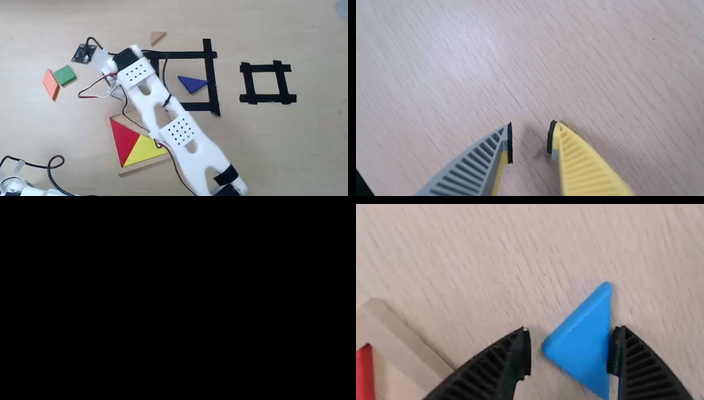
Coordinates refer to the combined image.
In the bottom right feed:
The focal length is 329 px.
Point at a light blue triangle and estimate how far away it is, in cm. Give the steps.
Pixel: (582, 340)
Endpoints: (545, 339), (609, 341)
Size in pixels = sqrt((609 - 545)^2 + (341 - 339)^2) = 64 px
Actual size ≈ 2.5 cm
Distance from the camera = focal length * actual size / size in pixels = 329 * 2.5 / 64 = 12.9 cm
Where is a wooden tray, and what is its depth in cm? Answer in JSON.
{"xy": [391, 327], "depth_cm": 12.0}
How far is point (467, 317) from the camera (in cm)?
12.4
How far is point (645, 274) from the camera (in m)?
0.124
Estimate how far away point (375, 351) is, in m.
0.124
